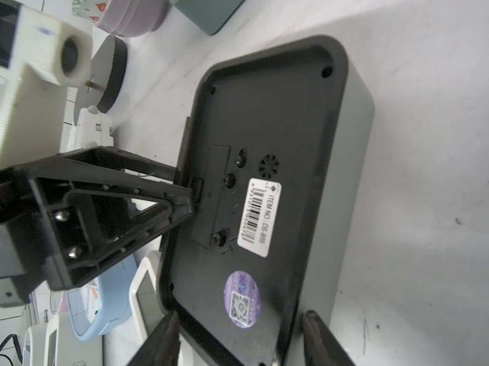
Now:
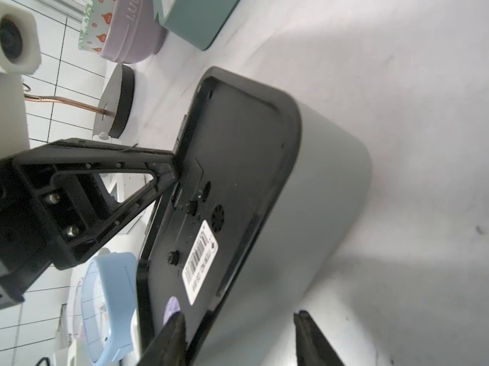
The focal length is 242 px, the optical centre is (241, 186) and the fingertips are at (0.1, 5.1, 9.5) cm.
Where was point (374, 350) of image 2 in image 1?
[363, 317]
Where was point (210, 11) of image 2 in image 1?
out of view
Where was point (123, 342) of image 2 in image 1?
[112, 316]
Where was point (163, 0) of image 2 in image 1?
out of view
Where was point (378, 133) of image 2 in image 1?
[380, 135]
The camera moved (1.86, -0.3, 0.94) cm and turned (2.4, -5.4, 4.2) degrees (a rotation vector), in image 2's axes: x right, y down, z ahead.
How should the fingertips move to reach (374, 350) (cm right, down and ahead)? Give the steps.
Match in image 1: (363, 317)
Lens distortion: small
Corrected for the turn = (363, 317) rotated by (-2.4, 5.4, -4.2) degrees = (407, 327)
Parallax in x = 407 - 374 = 33 px
Pixels from centre = 407 - 241 = 166 px
Depth = (focal length * move right - pixels from centre * move ahead) / parallax = (242 * 1.86 - 166 * 0.94) / 33 = (450.12 - 156.04) / 33 = 294.08 / 33 = 8.9 cm
Right of the camera ≈ 4.9 cm
Down from the camera ≈ 5.7 cm
From the fingertips = (right, down, depth) - fingertips = (4.9, 5.7, 8.9) - (0.1, 5.1, 9.5) = (4.8, 0.6, -0.6) cm
Between the fingers? maybe
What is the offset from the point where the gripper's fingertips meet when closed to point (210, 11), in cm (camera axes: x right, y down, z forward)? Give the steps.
Match in image 1: out of view, so can't triangulate
Depth by eye ≈ 19.5 cm
Right of the camera ≈ -2.5 cm
Down from the camera ≈ -13.2 cm
From the fingertips = (right, down, depth) - fingertips = (-2.5, -13.2, 19.5) - (0.1, 5.1, 9.5) = (-2.6, -18.3, 10.0) cm
Between the fingers? no
